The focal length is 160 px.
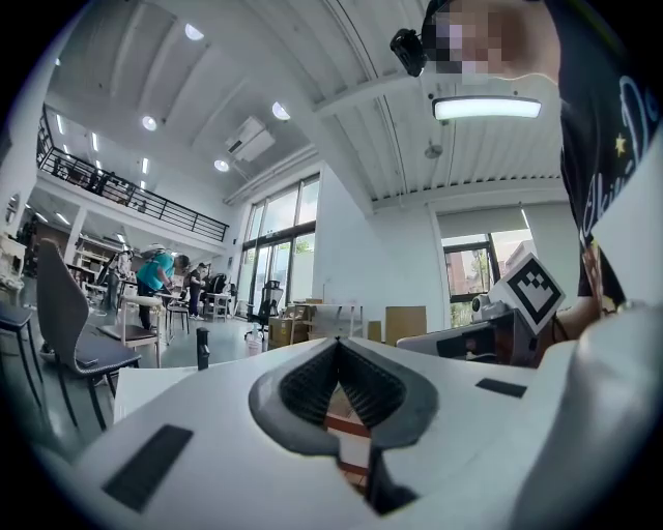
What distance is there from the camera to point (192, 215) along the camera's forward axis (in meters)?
4.33

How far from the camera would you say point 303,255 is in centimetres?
381.3

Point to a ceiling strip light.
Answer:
[488,108]

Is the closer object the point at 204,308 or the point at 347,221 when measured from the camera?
the point at 347,221

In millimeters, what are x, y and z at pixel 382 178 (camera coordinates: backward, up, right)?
(-2201, 1293, 748)

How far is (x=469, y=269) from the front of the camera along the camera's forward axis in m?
2.06

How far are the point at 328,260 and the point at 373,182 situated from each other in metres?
1.61

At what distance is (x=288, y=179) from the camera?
4.49 m

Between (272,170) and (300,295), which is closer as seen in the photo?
(300,295)

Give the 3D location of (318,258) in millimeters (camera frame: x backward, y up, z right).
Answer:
(-3162, 73, -323)

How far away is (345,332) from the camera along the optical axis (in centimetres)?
243.1

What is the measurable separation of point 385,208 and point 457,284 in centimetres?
175.9

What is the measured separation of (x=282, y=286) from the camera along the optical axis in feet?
12.77

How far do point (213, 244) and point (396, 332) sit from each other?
635.3 cm

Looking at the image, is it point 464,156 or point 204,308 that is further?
point 204,308

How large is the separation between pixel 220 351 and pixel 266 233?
12.262 feet

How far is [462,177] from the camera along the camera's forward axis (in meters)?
1.89

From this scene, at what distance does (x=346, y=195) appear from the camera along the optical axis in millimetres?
3194
